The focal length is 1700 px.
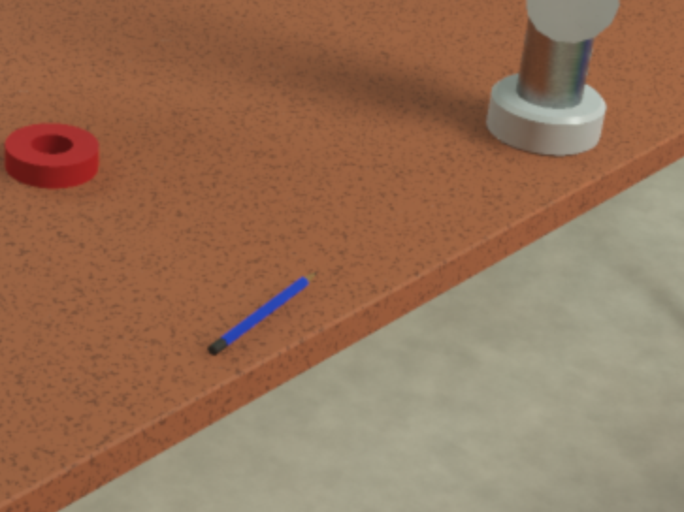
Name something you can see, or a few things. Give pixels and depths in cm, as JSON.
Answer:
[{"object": "pencil", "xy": [259, 315], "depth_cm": 111.4}]

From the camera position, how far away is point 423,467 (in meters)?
2.458

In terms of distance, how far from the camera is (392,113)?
1.414 m

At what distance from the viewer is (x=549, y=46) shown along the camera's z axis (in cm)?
134.5

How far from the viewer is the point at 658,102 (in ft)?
4.874

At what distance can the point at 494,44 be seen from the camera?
1.561 meters

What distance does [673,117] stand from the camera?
1.462 m

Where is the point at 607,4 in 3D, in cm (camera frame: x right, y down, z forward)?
(20.2, -19.1, 131.1)

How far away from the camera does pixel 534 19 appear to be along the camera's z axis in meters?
1.321

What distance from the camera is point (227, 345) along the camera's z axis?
108.5 centimetres

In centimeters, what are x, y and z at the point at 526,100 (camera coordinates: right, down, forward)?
(14.8, -12.5, 137.6)
